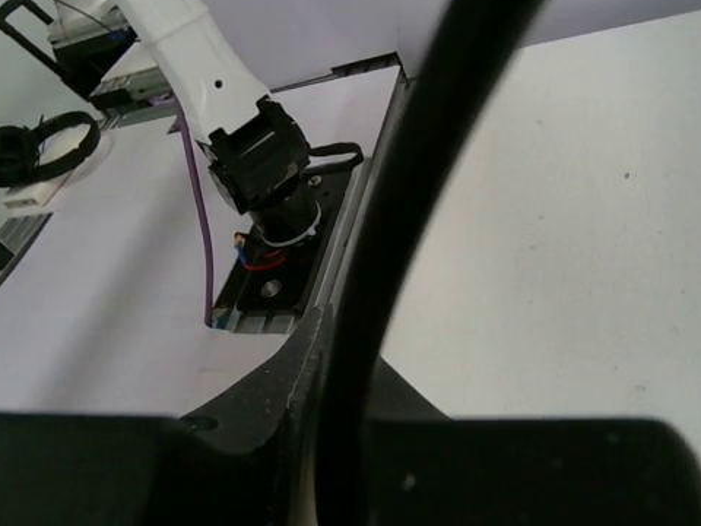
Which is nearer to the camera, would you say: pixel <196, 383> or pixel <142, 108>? pixel <196, 383>
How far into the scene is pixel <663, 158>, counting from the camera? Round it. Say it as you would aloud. forty-seven centimetres
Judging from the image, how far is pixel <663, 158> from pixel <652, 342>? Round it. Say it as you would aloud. eighteen centimetres
